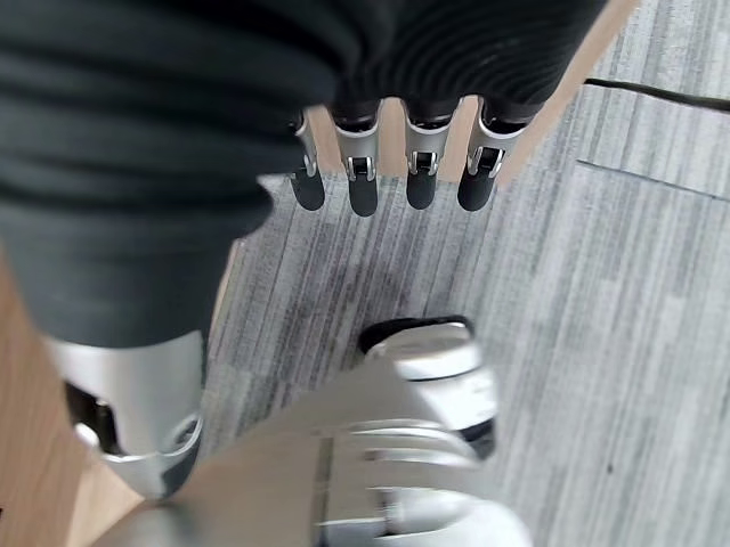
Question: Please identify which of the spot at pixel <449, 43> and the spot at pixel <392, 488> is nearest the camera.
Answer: The spot at pixel <449, 43>.

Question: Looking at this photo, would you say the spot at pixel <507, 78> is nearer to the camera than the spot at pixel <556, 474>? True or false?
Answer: True.

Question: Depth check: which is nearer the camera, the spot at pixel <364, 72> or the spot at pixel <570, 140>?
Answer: The spot at pixel <364, 72>.

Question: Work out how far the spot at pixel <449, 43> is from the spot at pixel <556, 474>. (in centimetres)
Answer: 65.0 cm.

